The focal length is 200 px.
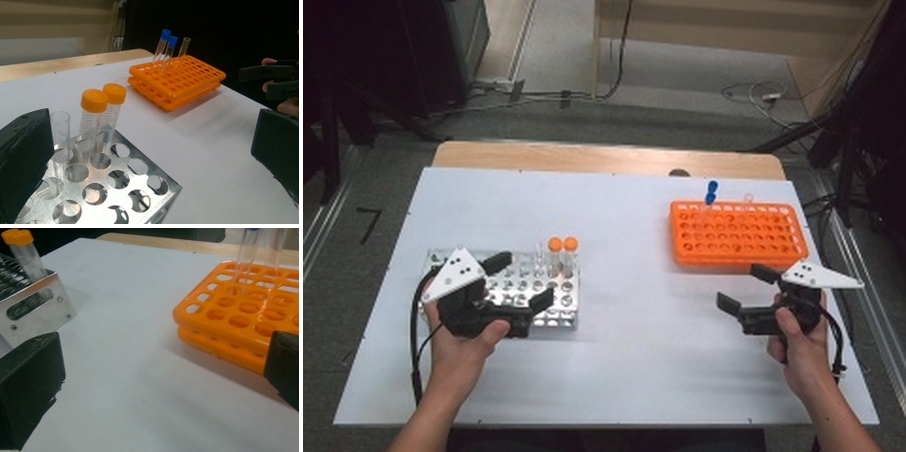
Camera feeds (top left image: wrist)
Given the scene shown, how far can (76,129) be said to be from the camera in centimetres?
30.1

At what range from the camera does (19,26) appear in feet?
4.290

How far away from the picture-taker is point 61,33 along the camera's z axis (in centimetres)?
153.7

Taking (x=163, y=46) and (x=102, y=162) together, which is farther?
(x=163, y=46)

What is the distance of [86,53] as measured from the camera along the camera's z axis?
2.139 meters

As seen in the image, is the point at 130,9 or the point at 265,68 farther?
the point at 130,9

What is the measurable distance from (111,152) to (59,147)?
4.8 centimetres

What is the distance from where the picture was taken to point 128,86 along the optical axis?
0.452 meters

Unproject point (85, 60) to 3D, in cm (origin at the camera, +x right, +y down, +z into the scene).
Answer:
(-17.9, -14.5, 55.1)

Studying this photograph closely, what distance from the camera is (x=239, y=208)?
0.883ft

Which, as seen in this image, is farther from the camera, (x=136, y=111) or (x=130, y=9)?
(x=130, y=9)

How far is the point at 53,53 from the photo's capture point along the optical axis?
6.540 feet

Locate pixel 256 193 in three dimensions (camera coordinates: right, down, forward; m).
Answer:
(0.149, 0.115, 0.297)

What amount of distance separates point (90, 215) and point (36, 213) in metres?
0.035

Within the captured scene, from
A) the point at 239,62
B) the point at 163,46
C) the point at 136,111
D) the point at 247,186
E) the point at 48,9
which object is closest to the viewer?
the point at 247,186

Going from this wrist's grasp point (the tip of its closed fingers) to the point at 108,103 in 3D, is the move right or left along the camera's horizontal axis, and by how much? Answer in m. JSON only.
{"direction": "left", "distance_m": 0.034}

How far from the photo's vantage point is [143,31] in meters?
1.500

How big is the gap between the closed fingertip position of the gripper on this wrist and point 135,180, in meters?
0.080

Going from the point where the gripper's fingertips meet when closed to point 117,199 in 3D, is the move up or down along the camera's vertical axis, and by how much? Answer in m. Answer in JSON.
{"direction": "down", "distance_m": 0.063}

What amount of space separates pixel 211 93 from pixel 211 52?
2.436 feet

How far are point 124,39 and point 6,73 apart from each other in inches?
49.52

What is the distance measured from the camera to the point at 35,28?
1388mm

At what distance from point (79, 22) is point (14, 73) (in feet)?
4.494

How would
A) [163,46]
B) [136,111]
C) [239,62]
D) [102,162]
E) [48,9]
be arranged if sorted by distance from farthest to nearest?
[48,9], [239,62], [163,46], [136,111], [102,162]

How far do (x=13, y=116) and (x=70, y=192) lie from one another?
209mm

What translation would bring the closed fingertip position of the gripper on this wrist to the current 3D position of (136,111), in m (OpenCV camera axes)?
(-0.026, -0.003, 0.270)

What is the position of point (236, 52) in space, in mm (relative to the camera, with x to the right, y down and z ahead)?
(443, -303, 1078)
